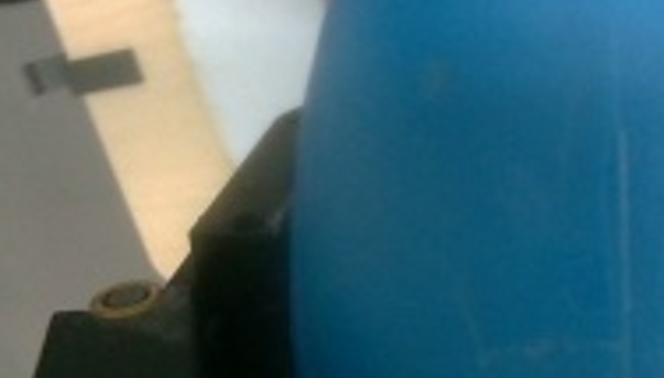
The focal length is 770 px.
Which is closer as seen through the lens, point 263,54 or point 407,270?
point 407,270

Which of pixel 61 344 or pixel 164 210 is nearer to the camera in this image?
pixel 61 344

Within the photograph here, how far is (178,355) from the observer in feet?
0.238

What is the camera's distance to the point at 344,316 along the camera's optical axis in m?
0.073

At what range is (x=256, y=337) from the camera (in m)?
0.083

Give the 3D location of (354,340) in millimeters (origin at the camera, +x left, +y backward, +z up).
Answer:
(-2, -71, -14)

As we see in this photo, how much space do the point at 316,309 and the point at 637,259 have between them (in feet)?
0.101

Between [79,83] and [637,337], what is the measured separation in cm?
46.4

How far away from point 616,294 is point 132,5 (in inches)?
17.02

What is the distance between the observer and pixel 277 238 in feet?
0.265

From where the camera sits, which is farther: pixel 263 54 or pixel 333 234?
pixel 263 54

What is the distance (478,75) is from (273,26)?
0.377m

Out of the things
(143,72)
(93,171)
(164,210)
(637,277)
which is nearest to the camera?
(637,277)

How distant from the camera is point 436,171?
6.8 centimetres

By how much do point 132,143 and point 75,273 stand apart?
0.981m

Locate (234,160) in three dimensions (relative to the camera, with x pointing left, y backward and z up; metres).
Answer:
(0.055, -0.474, 0.017)

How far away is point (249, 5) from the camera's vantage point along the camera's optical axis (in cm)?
43.2

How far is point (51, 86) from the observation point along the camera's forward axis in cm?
51.4

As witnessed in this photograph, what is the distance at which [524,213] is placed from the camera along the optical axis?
0.211 feet

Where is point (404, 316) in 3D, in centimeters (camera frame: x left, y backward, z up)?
(-0.7, -6.8, -1.1)

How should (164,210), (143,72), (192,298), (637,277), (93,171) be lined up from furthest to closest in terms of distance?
(93,171), (164,210), (143,72), (192,298), (637,277)

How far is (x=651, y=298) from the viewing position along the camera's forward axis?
0.060 metres

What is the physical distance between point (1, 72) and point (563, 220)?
1.323m
